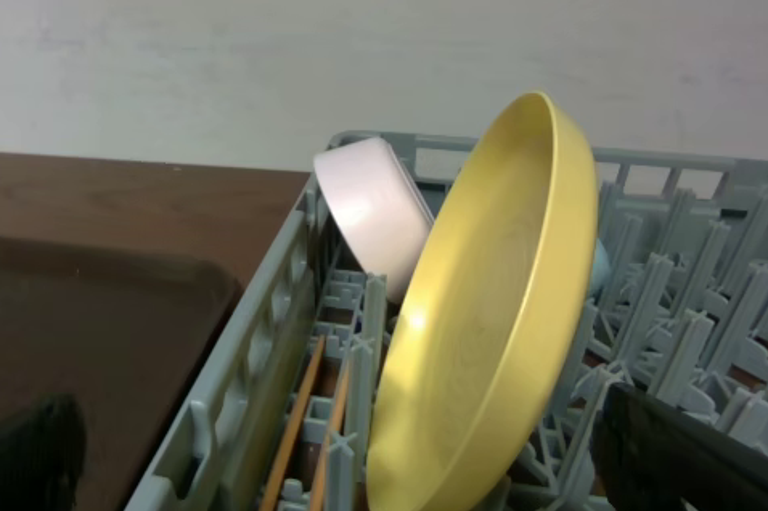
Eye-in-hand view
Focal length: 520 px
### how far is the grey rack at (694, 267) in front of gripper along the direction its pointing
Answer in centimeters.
24.0 cm

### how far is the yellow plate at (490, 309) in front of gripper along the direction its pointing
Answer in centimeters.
14.3 cm

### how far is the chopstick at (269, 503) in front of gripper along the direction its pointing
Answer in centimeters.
9.8 cm

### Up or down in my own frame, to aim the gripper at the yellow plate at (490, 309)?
down

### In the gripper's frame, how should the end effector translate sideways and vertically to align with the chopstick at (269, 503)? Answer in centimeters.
2.9 cm to the left and 14.1 cm down

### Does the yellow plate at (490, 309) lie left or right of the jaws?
right

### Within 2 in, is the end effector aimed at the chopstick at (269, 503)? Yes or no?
no

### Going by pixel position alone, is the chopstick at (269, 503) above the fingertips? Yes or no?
no

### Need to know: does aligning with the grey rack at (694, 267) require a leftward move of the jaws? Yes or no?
no

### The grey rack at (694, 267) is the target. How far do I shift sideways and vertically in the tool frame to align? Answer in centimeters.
24.4 cm to the right and 9.0 cm down

